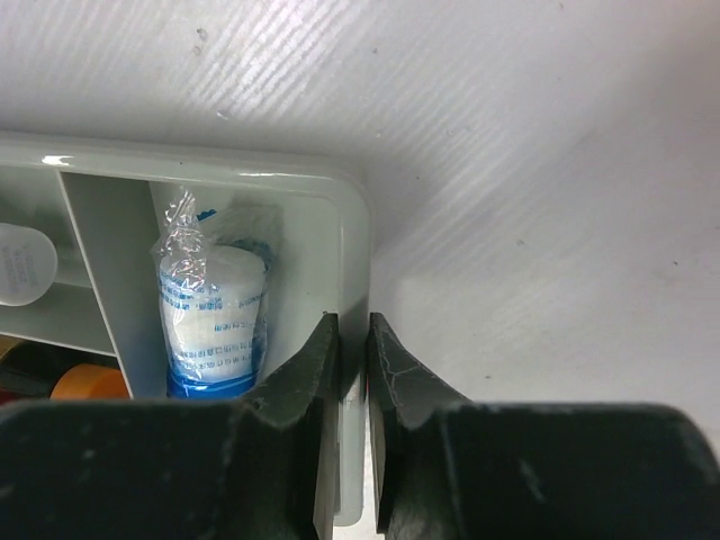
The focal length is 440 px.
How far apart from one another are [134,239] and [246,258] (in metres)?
0.045

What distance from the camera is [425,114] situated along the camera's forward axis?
0.140 metres

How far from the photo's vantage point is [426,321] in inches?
6.85

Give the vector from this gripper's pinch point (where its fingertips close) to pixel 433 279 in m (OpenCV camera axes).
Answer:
(0.030, -0.014, 0.016)

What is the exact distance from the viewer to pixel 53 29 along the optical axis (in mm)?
147

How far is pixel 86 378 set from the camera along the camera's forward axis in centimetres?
18.9

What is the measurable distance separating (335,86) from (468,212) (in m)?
0.061

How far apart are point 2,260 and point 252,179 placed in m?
0.106

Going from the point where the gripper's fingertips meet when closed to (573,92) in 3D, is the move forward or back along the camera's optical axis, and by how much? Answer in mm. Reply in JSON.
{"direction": "back", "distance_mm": 18}

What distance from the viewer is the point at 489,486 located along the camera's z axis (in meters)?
0.031

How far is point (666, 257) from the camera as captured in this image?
0.148 meters

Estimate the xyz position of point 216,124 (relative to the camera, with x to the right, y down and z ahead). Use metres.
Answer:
(-0.050, -0.051, 0.153)

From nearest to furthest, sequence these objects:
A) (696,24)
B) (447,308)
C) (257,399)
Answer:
1. (257,399)
2. (696,24)
3. (447,308)

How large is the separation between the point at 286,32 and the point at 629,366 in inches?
6.78

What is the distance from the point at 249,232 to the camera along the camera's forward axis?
0.515ft

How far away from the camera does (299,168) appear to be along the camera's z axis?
11.3 centimetres

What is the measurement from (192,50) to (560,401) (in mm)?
191

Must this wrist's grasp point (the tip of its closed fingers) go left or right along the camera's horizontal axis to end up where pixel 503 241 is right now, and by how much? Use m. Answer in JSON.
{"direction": "right", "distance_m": 0.052}

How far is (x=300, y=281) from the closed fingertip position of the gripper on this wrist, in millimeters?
32

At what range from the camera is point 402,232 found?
0.159 metres

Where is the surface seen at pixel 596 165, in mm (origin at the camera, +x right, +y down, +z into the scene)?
(76, -34, 139)

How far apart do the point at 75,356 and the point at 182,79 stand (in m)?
0.135

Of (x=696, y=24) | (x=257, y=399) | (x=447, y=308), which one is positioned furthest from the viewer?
(x=447, y=308)

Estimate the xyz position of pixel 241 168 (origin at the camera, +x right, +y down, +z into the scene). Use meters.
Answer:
(-0.031, -0.027, 0.113)

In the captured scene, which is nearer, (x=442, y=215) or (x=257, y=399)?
(x=257, y=399)

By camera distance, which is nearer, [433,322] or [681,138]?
[681,138]
